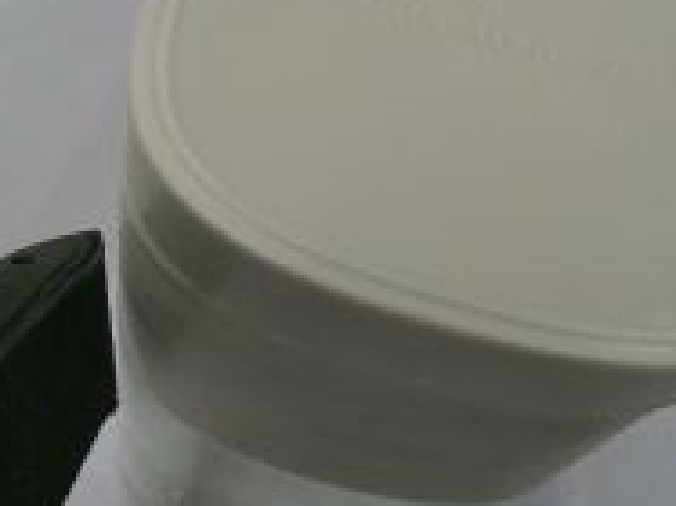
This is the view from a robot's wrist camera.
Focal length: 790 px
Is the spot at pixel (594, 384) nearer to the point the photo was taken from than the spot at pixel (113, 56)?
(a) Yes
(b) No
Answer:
(a) Yes
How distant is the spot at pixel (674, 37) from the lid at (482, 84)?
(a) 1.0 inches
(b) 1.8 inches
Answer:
(a) 1.0 inches
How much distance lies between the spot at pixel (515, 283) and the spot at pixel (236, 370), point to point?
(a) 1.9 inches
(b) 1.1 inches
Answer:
(b) 1.1 inches
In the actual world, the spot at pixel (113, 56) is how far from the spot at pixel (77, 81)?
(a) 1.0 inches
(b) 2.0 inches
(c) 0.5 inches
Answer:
(c) 0.5 inches
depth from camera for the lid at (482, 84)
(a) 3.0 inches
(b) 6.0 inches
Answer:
(a) 3.0 inches
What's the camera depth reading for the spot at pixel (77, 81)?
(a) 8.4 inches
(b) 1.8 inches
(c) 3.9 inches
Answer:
(a) 8.4 inches
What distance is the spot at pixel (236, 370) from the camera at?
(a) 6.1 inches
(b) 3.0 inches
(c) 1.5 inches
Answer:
(b) 3.0 inches
